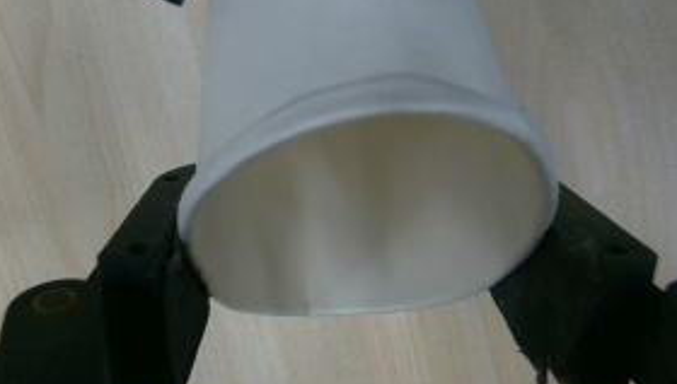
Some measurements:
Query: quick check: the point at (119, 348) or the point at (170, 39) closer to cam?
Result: the point at (119, 348)
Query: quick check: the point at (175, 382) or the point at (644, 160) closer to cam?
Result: the point at (175, 382)
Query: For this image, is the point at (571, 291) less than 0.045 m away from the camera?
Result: no
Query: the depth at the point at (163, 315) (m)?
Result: 0.07 m
